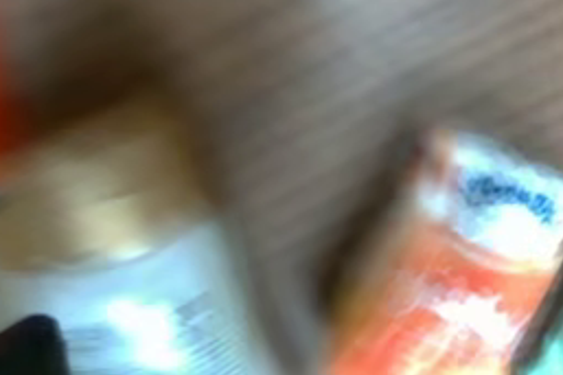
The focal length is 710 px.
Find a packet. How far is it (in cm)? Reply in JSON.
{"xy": [483, 226], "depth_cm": 17.7}
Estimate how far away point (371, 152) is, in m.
0.20
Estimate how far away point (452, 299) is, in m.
0.18
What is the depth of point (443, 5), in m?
0.20
